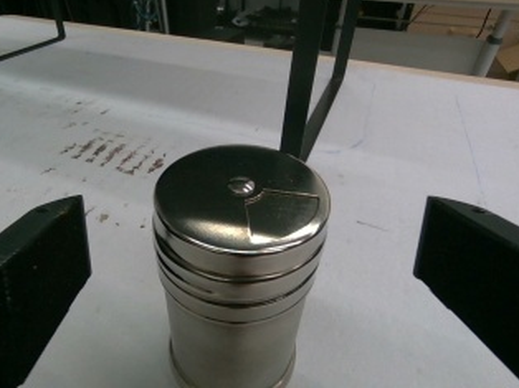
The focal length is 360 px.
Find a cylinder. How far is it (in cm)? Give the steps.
Pixel: (243, 198)
Edges: (159, 266), (316, 266)
Apparent size = 316 - 159 = 157 px
True size: about 3.5 cm
Distance from the camera = focal length * true size / apparent size = 360 * 3.5 / 157 = 8.0 cm
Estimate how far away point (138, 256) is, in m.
0.17
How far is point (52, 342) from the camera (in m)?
0.14
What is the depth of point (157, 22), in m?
2.31
